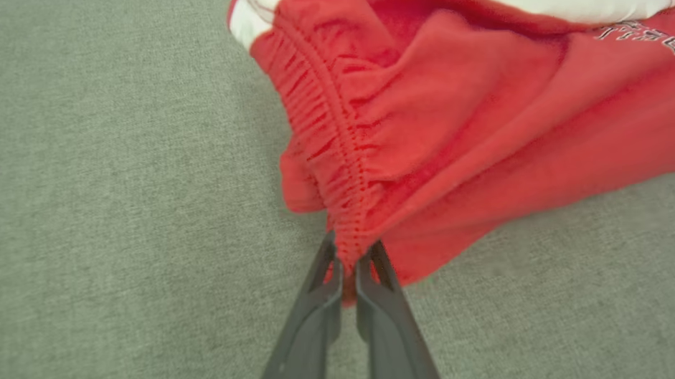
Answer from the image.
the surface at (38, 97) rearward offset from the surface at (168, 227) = 2.8cm
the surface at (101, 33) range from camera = 18.5cm
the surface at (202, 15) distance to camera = 19.5cm
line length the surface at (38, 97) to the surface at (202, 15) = 9.0cm
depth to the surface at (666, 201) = 15.7cm
